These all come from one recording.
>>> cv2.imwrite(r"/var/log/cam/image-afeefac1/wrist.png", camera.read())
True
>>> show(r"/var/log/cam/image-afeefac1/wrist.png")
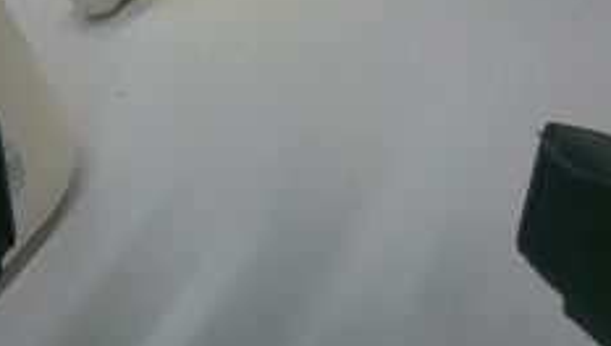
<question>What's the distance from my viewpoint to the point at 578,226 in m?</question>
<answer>0.082 m</answer>
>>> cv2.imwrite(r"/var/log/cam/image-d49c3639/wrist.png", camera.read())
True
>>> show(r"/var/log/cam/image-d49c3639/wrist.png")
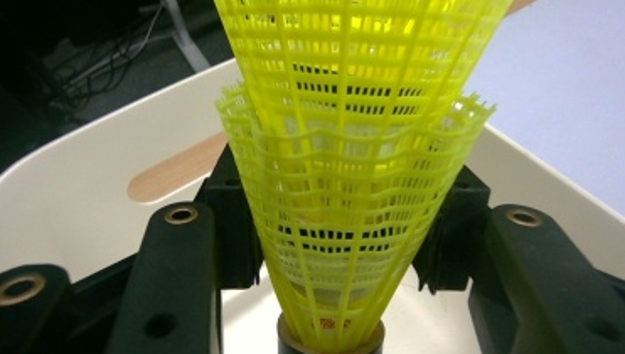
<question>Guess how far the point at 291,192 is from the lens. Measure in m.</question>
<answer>0.067 m</answer>
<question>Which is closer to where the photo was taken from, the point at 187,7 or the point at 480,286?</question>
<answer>the point at 480,286</answer>
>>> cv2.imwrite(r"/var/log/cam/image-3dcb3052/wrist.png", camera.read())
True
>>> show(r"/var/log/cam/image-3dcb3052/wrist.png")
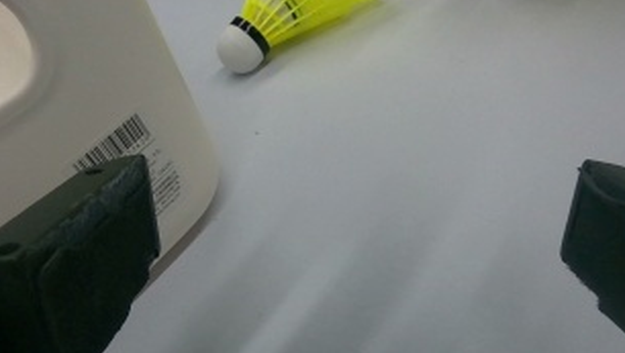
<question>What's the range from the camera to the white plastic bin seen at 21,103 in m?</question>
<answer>0.110 m</answer>
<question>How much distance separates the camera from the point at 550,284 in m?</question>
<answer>0.133 m</answer>
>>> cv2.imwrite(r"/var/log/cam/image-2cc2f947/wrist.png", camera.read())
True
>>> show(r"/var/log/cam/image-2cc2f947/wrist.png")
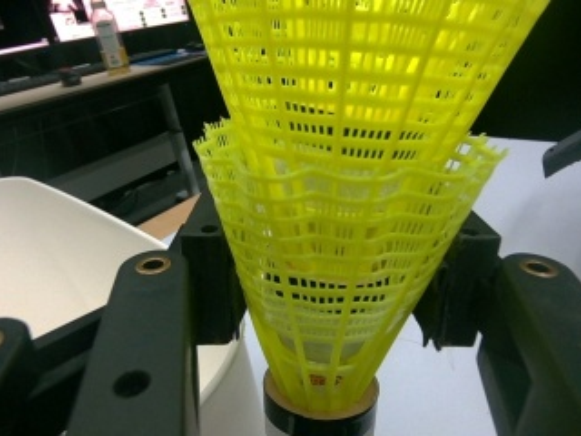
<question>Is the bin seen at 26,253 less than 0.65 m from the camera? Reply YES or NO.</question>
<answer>YES</answer>
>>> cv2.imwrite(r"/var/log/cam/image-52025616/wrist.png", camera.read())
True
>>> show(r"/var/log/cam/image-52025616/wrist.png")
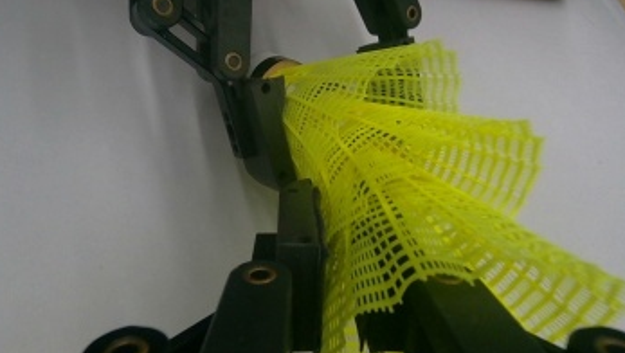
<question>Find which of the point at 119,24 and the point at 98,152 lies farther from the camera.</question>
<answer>the point at 119,24</answer>
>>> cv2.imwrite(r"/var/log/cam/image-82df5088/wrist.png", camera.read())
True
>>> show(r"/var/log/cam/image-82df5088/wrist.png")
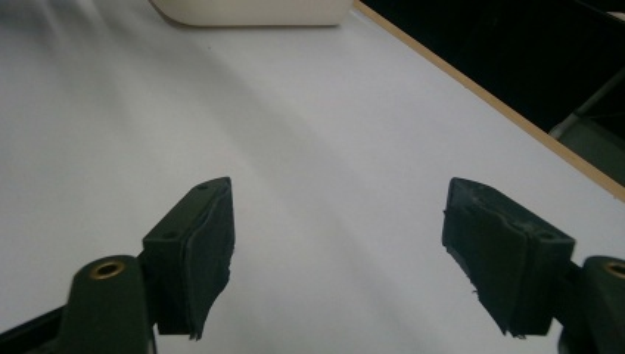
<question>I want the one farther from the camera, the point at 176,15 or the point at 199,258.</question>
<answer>the point at 176,15</answer>
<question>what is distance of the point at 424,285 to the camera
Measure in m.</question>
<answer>0.186 m</answer>
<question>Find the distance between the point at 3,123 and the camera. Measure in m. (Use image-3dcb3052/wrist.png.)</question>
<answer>0.109 m</answer>
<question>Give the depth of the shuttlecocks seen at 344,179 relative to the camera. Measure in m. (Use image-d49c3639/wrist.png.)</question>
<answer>0.064 m</answer>
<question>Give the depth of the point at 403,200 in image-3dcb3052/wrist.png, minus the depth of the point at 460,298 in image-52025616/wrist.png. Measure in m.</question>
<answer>0.107 m</answer>
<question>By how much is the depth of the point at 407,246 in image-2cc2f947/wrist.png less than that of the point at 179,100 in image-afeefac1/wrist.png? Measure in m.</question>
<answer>0.134 m</answer>
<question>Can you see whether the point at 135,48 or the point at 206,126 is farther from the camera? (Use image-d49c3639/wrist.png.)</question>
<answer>the point at 135,48</answer>
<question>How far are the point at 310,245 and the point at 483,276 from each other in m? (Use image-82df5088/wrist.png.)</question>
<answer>0.113 m</answer>
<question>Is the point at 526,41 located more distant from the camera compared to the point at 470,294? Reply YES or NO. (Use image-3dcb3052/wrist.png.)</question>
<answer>YES</answer>
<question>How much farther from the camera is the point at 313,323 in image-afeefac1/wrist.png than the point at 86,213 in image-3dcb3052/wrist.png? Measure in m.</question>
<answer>0.068 m</answer>
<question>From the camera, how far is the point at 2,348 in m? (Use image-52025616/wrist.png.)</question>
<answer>0.108 m</answer>
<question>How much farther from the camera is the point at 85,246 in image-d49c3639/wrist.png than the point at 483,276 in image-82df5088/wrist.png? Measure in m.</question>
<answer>0.102 m</answer>
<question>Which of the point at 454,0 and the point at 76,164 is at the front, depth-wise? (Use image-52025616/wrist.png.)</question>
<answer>the point at 76,164</answer>
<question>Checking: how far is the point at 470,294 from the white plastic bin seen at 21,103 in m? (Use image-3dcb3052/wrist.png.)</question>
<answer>0.135 m</answer>
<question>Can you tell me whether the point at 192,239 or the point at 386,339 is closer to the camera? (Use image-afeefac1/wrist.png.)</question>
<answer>the point at 386,339</answer>
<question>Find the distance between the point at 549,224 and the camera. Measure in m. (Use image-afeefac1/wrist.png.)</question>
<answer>0.087 m</answer>
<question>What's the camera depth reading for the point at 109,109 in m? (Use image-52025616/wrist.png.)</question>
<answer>0.151 m</answer>
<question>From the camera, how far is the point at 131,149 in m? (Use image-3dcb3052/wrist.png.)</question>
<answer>0.140 m</answer>
